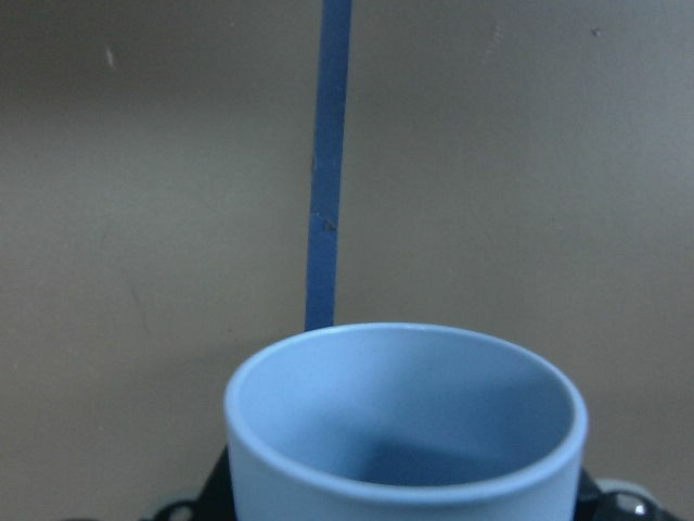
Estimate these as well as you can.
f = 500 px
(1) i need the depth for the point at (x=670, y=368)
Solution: 187 millimeters.
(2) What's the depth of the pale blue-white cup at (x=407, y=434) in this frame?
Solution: 153 millimeters.
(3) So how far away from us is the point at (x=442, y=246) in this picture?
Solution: 179 millimeters.
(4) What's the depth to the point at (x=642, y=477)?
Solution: 188 millimeters.
